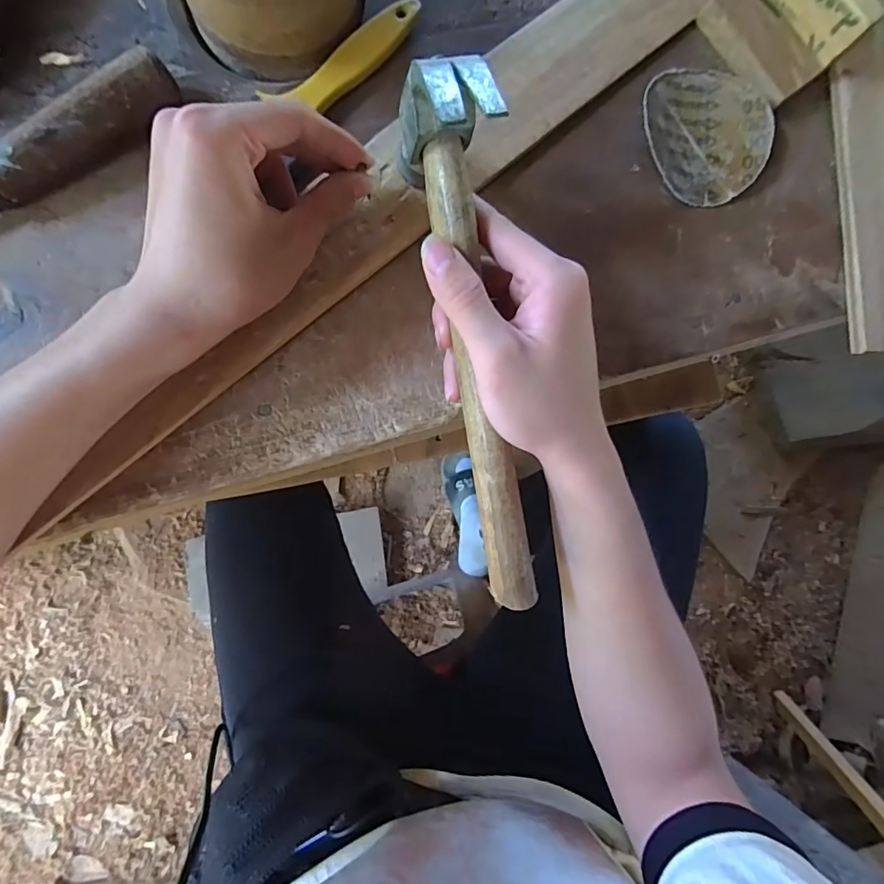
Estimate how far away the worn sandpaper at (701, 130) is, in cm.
32.3
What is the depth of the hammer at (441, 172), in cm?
25.3
